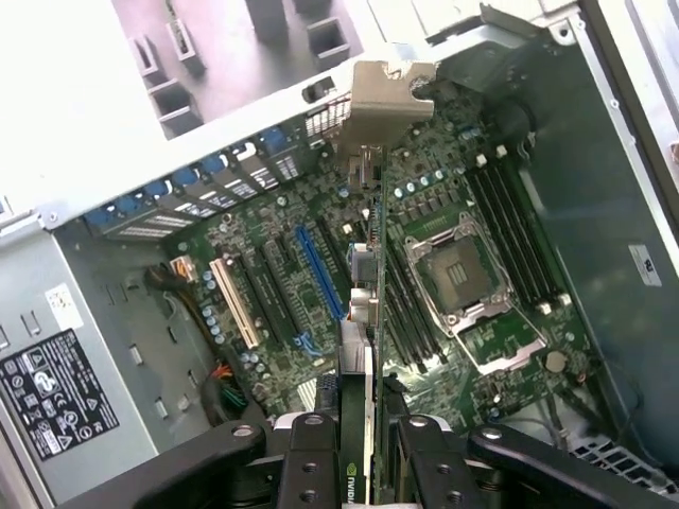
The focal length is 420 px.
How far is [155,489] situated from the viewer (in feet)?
0.25

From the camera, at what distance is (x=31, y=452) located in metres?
0.24

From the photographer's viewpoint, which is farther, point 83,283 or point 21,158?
point 21,158

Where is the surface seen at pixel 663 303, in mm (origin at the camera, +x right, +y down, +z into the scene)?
(219, 30, 278)

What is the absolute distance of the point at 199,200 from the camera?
1.018 ft

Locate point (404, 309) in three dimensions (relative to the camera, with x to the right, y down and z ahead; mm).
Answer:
(61, 46, 387)

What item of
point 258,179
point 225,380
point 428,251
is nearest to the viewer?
point 258,179

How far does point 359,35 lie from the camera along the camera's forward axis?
40.2cm

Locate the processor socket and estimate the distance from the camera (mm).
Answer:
(459, 274), 389 mm

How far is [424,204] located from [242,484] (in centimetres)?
32.5

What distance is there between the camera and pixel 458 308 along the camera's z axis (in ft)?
1.27

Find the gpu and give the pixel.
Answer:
[379,265]

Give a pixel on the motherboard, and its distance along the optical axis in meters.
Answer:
[265,286], 0.386 meters

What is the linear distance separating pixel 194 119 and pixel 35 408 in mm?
259

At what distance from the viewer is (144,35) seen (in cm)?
37.5

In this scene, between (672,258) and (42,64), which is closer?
(672,258)

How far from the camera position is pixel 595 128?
26.0 centimetres

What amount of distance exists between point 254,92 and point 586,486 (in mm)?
400

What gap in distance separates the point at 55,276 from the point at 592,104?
0.33 meters

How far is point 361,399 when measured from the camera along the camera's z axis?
0.429 feet

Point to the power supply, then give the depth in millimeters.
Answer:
(53, 391), 240 millimeters
